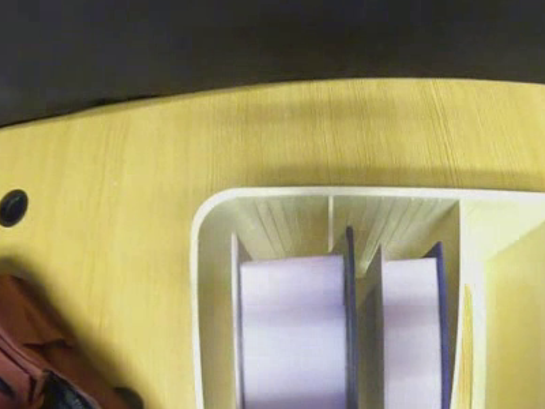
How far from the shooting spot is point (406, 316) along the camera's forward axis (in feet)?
0.619

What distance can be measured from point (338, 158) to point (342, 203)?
0.707ft

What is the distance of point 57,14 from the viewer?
0.288 meters

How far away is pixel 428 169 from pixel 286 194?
10.17 inches

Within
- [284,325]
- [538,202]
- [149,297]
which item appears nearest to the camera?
[284,325]

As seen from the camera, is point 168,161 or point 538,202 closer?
point 538,202

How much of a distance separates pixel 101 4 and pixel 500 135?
0.449 metres

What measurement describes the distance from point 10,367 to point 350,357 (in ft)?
1.165

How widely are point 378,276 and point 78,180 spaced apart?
43.2 centimetres

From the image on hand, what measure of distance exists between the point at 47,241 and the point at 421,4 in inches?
19.13

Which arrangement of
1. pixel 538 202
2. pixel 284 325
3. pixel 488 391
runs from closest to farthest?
1. pixel 284 325
2. pixel 538 202
3. pixel 488 391

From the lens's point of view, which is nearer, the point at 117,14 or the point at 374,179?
the point at 117,14

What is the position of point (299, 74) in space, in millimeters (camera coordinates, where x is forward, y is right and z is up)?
(471, 28, 165)

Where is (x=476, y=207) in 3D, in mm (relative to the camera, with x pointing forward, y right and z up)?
(271, 134, 1)

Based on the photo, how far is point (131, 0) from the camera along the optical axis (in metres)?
0.286

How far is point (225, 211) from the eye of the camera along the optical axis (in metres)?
0.286

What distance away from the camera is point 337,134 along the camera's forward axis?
498 mm

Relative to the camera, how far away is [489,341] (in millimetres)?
375

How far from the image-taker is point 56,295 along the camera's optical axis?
457 mm

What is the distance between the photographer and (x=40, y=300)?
0.444 m

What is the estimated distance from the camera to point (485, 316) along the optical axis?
15.20 inches

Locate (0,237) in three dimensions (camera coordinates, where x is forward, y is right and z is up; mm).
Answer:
(498, -356, -37)
